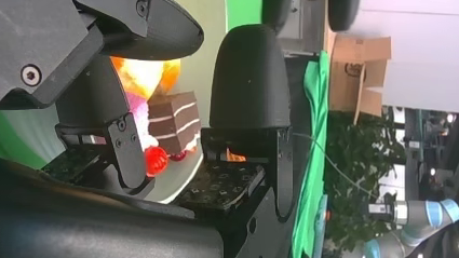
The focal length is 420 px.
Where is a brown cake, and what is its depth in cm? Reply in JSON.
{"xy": [174, 114], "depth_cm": 28.7}
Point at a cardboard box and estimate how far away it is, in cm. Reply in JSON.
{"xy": [359, 60], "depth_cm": 255.1}
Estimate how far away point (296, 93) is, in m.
1.32
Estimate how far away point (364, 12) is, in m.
2.65
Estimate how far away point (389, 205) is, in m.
1.31
